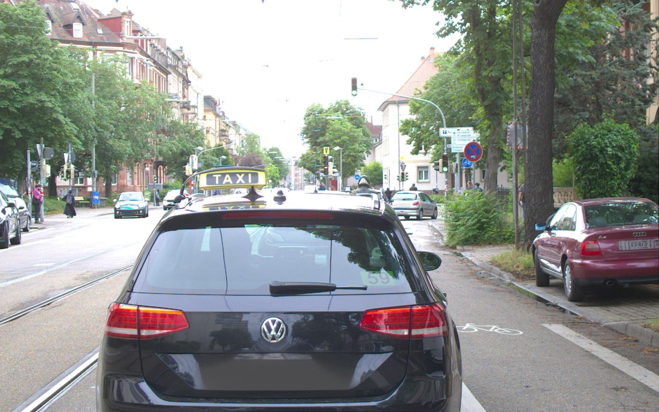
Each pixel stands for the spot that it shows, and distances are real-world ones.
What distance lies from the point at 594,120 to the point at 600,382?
2961 centimetres

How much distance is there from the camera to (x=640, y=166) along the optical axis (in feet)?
110

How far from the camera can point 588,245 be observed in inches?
631

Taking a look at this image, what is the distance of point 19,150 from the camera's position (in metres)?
76.8

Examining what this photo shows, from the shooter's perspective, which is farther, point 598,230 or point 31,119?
point 31,119

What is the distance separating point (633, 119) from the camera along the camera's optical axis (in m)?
37.2

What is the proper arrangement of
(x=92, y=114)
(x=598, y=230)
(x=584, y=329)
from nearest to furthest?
1. (x=584, y=329)
2. (x=598, y=230)
3. (x=92, y=114)

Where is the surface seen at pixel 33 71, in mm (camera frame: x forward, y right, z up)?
(72436, -18073, 7957)

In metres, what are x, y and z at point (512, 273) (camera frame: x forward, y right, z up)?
(21.23, 3.34, -1.28)

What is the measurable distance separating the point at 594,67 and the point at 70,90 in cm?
4604

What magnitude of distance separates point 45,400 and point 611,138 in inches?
1066

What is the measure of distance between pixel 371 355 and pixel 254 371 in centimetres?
50

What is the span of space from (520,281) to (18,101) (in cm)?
5599

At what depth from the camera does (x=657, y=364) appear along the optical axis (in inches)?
419

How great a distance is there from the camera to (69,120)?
241ft

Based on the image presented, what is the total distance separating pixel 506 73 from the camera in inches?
1170

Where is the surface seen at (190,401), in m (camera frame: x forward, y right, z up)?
(4.96, -0.58, -0.84)

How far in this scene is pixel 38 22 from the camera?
7386 centimetres

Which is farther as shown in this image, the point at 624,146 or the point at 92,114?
the point at 92,114

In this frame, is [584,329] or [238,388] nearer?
[238,388]

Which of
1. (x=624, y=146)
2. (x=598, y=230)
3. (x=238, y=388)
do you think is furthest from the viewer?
(x=624, y=146)

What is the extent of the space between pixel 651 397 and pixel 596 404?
24.9 inches

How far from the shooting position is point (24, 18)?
7334cm
